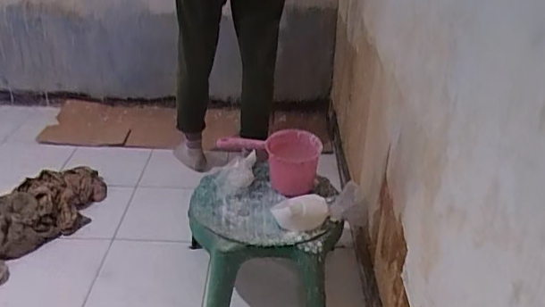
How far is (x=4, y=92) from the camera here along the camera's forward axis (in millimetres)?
2465

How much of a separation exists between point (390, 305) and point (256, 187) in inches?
16.64

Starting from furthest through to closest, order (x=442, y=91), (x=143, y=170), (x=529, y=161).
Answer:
(x=143, y=170) > (x=442, y=91) > (x=529, y=161)

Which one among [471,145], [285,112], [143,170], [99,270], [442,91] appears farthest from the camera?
[285,112]

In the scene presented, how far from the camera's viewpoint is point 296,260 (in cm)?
116.4

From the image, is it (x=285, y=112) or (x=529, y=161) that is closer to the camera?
(x=529, y=161)

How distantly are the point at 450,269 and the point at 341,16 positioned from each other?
1.39 metres

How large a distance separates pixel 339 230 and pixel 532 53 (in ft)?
2.49

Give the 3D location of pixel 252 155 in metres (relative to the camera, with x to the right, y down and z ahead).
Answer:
(-0.053, 0.006, 1.367)

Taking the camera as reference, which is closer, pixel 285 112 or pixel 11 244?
pixel 11 244

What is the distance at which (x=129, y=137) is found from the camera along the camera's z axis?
6.849 ft

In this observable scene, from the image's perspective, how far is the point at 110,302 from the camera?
4.378 feet

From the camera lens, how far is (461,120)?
0.77 m

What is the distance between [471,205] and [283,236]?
1.689 feet

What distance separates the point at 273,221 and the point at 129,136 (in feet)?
3.54

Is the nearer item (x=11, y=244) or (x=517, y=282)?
(x=517, y=282)

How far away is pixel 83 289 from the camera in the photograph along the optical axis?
1.39m

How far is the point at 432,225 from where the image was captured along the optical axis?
2.961 feet

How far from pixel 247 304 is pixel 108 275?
445 millimetres

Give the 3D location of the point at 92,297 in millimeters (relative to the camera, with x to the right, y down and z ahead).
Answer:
(-470, 376, 1358)

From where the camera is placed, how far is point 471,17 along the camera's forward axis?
0.74m

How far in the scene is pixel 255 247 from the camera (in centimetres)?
113.6

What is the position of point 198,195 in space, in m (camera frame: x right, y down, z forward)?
(-0.190, 0.110, 1.344)
